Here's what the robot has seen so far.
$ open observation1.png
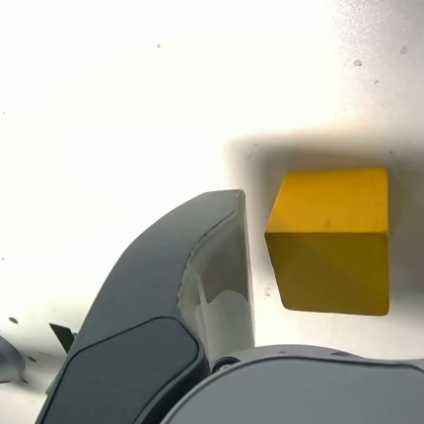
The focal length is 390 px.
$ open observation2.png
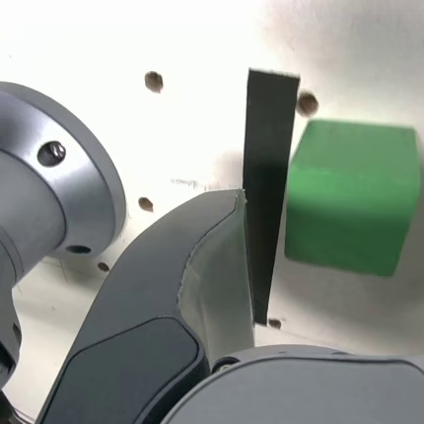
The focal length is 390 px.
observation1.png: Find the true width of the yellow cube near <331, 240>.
3.8 centimeters
